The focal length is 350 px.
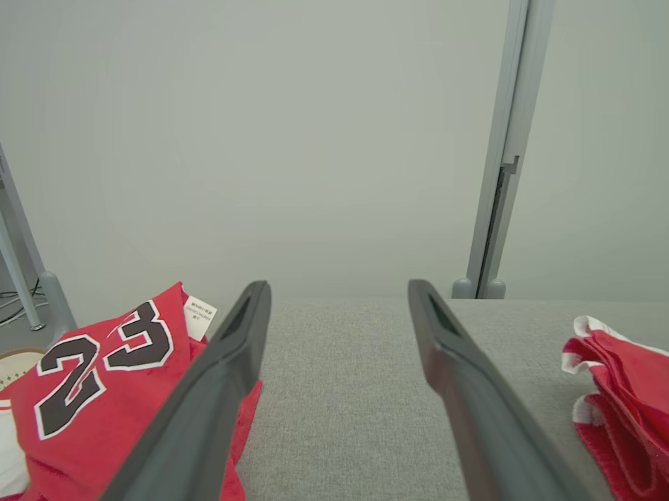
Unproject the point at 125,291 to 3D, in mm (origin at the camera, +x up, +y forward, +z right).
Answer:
(-99, 842, -503)

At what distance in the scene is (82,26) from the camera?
0.620m

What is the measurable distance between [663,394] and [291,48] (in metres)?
0.670

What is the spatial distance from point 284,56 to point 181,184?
324mm

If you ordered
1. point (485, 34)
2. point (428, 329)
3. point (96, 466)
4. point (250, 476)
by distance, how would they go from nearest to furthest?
point (428, 329) < point (96, 466) < point (250, 476) < point (485, 34)

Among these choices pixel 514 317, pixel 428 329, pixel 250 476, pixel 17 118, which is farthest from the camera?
pixel 17 118

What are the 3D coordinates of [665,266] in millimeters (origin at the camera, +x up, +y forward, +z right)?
(-34, 705, 722)

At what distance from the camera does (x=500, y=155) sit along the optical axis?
0.661 m

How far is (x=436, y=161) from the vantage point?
2.200 ft

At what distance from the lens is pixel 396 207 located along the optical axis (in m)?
0.712

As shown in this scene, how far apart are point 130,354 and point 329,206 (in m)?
0.534

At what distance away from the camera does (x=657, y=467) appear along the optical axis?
171mm

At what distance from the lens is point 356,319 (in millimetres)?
395

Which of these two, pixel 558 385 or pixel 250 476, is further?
pixel 558 385

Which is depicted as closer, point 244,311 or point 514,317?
point 244,311

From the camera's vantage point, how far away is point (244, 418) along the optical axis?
25.2 centimetres

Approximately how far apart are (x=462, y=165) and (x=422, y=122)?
0.376 feet

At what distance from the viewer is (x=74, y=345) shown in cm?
25.4

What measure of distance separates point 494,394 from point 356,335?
30.5 centimetres

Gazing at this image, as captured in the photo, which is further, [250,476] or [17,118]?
[17,118]

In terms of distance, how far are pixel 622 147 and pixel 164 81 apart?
33.92 inches

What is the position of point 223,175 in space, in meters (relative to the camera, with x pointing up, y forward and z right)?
(0.152, 0.711, -0.223)

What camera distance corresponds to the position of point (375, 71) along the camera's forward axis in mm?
619
